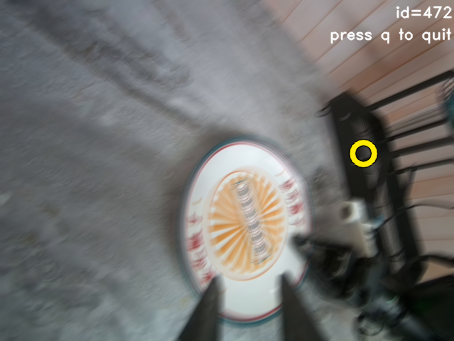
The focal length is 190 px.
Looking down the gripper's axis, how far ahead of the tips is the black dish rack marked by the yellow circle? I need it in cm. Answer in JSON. {"result_cm": 29.2}
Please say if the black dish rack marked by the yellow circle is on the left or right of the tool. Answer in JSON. {"result": "right"}
